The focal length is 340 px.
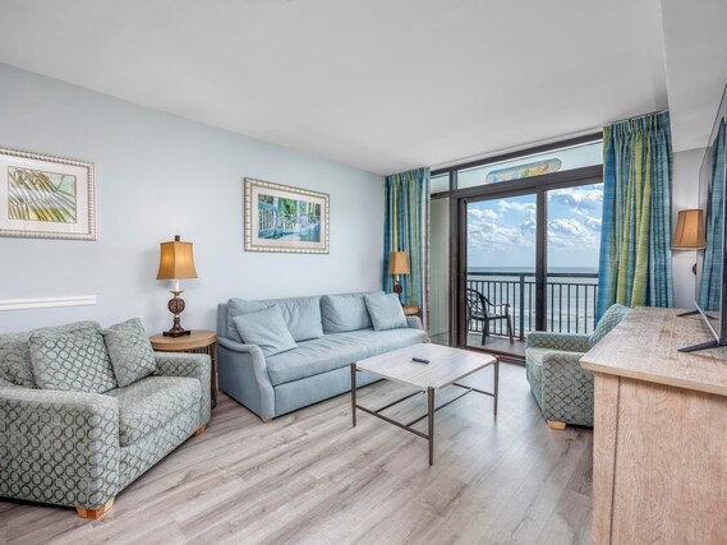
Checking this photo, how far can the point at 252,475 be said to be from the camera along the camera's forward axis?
1.89m

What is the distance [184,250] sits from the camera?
104 inches

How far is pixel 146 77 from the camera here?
7.57ft

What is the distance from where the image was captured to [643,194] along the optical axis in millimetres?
3036

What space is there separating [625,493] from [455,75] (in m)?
2.43

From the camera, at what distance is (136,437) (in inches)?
67.9

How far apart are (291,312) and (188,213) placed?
134cm

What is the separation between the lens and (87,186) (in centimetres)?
244

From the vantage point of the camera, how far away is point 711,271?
2.00 meters

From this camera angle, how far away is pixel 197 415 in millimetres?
2223

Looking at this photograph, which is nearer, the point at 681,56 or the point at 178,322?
the point at 681,56

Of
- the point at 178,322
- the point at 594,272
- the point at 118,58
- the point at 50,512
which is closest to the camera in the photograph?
the point at 50,512

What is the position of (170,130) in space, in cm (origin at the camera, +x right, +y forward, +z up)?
(-170, 288, 124)

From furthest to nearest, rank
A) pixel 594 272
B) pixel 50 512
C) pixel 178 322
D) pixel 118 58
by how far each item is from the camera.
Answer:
pixel 594 272
pixel 178 322
pixel 118 58
pixel 50 512

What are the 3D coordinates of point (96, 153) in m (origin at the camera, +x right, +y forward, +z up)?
(-2.05, 2.49, 0.91)

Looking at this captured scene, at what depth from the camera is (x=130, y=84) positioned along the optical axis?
2.40 m

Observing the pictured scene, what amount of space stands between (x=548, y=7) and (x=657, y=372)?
1.81 metres

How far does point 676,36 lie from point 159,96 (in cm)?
318

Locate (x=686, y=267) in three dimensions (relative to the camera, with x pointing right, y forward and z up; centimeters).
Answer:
(271, 296, 4)

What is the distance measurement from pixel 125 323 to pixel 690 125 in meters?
4.24

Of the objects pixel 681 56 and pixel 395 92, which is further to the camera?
pixel 395 92

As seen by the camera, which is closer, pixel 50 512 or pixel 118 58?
pixel 50 512

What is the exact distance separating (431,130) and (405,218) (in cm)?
156
